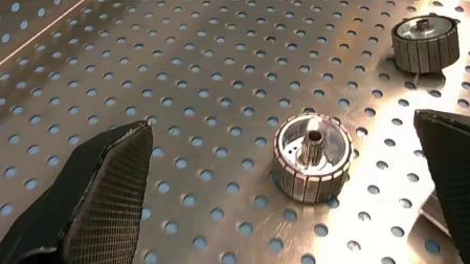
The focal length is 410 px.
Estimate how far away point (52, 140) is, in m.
0.21
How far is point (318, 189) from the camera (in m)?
0.19
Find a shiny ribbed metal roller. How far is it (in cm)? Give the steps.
Pixel: (426, 46)
Edges: (394, 47), (457, 41)
Span in the image = √((457 − 394)² + (47 − 41)²) = 63 px
Real span ≈ 3.5 cm
Depth = focal length × real span / span in the image = 410 × 3.5 / 63 = 22.8 cm
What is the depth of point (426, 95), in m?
0.23
